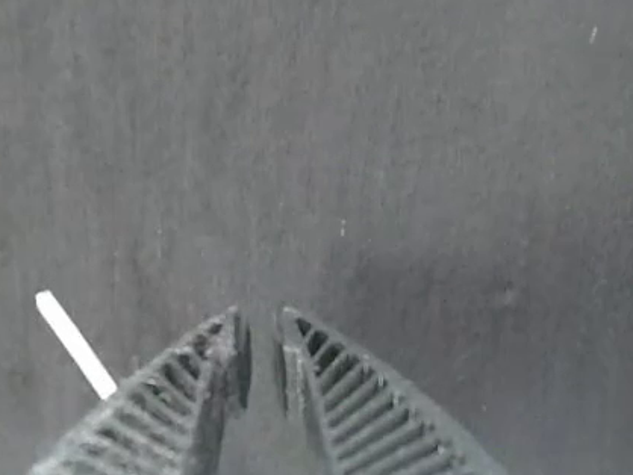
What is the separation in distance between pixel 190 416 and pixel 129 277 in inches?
2.58

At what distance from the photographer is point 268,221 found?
0.162 metres

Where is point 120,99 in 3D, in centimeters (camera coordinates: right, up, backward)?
(-4.7, 3.3, -16.5)

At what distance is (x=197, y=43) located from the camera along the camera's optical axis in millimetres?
167

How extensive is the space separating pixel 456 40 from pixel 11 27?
10.8 centimetres

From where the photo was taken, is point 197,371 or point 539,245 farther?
point 539,245

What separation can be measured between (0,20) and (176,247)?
7.0 cm

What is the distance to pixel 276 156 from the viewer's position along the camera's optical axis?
164 mm

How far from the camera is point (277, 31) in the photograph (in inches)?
6.60

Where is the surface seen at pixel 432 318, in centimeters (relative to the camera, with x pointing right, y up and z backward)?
(2.7, -1.9, -16.1)

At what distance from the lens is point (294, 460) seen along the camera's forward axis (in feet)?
0.513

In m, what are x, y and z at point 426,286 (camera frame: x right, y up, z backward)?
(0.026, -0.012, -0.162)

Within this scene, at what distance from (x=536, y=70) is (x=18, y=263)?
13.2 cm

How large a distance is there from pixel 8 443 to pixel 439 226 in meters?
0.111

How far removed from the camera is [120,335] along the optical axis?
0.158 meters

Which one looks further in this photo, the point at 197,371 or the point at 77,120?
the point at 77,120

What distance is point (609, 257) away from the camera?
6.45 inches

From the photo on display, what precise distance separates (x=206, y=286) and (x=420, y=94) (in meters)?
0.069

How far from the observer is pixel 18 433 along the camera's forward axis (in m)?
0.155

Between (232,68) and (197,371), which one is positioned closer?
(197,371)

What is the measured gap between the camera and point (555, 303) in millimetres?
162
